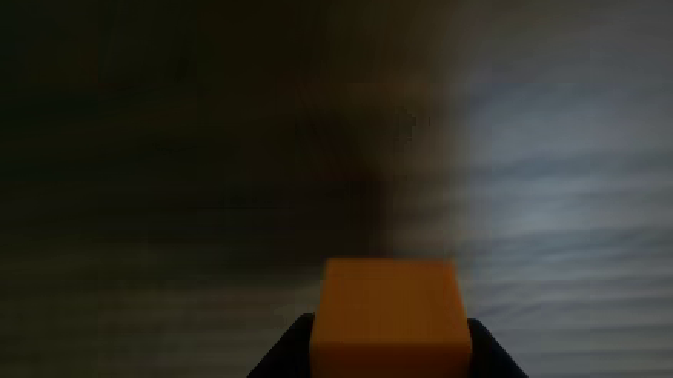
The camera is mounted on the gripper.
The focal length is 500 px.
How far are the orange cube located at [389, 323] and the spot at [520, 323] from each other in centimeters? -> 7
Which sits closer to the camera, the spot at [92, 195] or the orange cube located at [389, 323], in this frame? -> orange cube located at [389, 323]
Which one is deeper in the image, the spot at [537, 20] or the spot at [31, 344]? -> spot at [31, 344]
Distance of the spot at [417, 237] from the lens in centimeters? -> 13
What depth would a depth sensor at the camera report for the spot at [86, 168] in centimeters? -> 13
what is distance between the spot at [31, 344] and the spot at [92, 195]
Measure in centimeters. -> 5
